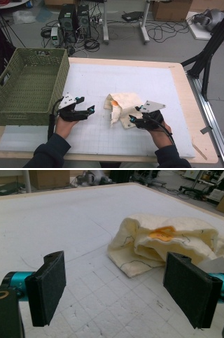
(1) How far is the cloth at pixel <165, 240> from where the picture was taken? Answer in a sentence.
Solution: Measured from the camera, the cloth at pixel <165, 240> is 0.186 meters away.
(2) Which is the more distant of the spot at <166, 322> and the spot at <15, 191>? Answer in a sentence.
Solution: Between the spot at <166, 322> and the spot at <15, 191>, the object deeper in the scene is the spot at <15, 191>.
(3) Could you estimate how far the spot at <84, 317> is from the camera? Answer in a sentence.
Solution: Looking through the camera, the spot at <84, 317> is about 0.143 meters away.
